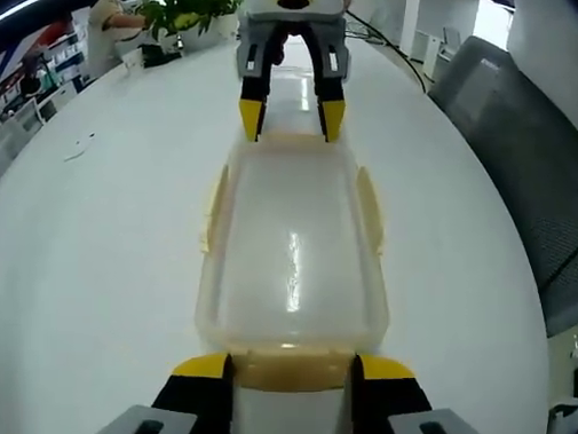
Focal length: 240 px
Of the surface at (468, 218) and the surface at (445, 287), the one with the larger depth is the surface at (468, 218).
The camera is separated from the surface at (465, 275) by 144 millimeters.
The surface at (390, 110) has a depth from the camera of 296 millimeters.
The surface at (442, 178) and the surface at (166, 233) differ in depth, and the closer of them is the surface at (166, 233).
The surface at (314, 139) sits 231 millimeters from the camera.
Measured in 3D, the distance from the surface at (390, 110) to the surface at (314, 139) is 153 millimeters.
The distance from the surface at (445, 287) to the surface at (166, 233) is 211 millimeters.
